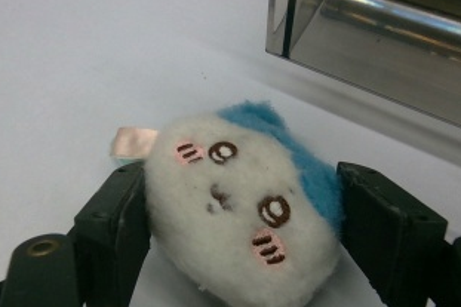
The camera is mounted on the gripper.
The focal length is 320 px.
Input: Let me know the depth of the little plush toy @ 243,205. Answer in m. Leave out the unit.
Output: 0.069
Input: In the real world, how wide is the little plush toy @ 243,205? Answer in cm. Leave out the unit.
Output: 5.2
